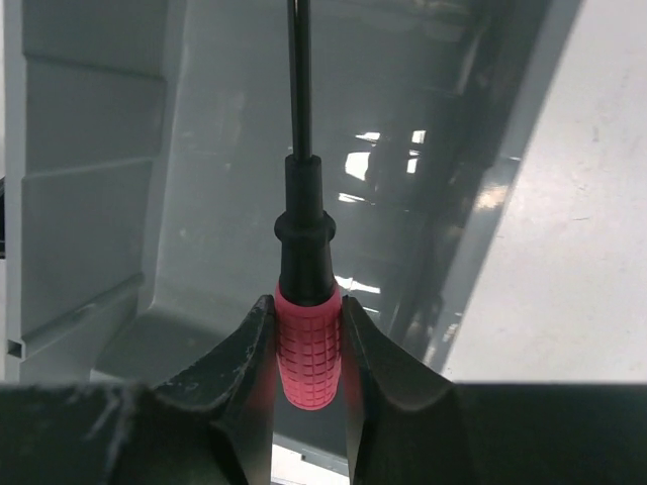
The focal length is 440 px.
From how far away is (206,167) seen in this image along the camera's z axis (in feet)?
1.333

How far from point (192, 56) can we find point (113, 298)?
0.229m

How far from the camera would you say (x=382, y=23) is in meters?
0.346

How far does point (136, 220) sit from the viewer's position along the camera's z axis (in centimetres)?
39.5

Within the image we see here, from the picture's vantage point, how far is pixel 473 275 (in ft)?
0.726

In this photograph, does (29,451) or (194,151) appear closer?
(29,451)

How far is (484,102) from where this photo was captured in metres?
0.307

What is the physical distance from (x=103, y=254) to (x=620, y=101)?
1.408 feet

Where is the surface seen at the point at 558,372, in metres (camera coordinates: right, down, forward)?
(0.215, 0.119, 0.398)

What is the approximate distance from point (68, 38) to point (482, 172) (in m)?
0.259

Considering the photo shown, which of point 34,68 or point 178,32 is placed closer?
point 34,68

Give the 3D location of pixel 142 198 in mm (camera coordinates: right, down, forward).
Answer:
(-167, -40, 395)

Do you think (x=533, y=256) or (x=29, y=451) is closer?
(x=29, y=451)

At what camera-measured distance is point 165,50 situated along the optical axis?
1.202 ft

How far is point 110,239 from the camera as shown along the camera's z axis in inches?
14.37

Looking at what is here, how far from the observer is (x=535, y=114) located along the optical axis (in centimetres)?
19.7

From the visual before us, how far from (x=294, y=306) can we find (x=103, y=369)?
34.7cm

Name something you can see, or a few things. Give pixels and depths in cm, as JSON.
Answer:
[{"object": "screwdriver", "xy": [306, 349], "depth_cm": 13.3}]
